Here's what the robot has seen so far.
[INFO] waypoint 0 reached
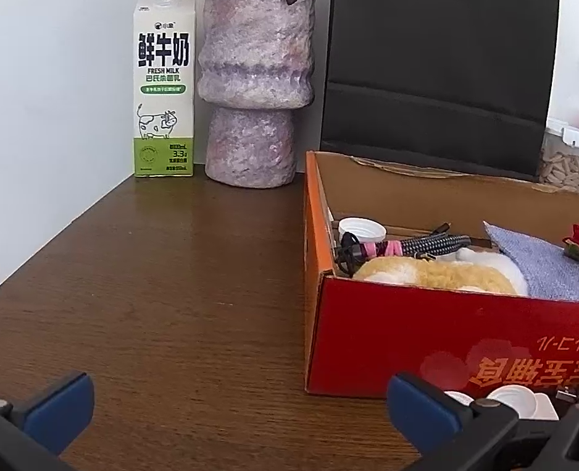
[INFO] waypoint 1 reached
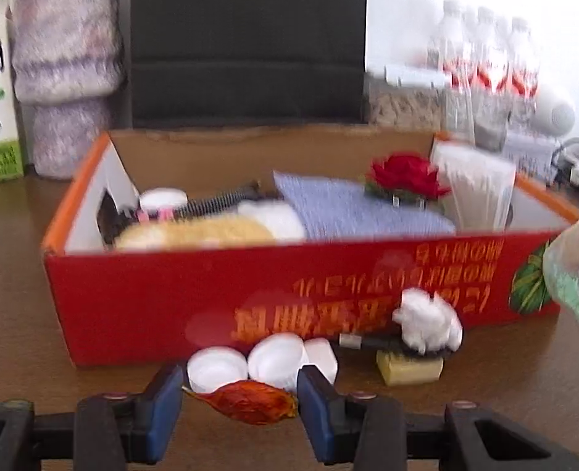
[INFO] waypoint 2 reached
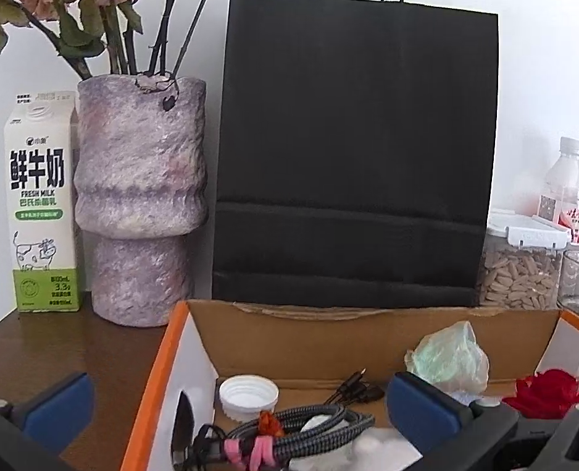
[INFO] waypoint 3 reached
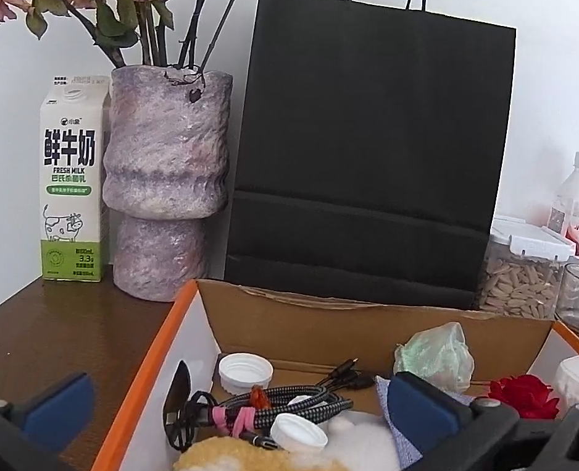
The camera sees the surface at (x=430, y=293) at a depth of 44.6 cm.
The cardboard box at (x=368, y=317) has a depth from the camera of 36.5 cm.
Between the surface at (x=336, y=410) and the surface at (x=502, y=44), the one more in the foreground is the surface at (x=336, y=410).
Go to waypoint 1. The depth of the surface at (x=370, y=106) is 51.8 cm.
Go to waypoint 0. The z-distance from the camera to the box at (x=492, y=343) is 21.0 cm.
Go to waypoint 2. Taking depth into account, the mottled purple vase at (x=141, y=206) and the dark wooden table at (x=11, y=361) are 18.3 cm apart.
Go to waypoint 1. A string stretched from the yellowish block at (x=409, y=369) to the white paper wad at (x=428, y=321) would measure 2.9 cm.
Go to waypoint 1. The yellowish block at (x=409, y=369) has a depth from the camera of 22.6 cm.
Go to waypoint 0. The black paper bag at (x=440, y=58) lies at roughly 45.5 cm from the camera.
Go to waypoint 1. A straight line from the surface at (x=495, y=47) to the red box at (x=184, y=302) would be 58.4 cm long.
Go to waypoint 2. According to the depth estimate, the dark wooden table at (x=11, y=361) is 33.9 cm from the camera.
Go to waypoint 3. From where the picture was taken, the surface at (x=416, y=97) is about 41.0 cm away.
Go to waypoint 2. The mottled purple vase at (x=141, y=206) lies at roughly 39.4 cm from the camera.
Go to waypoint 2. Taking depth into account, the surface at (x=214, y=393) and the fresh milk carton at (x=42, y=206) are 26.5 cm apart.
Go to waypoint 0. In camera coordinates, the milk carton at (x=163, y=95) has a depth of 50.4 cm.
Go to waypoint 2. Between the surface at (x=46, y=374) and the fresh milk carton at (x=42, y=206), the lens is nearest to the surface at (x=46, y=374).
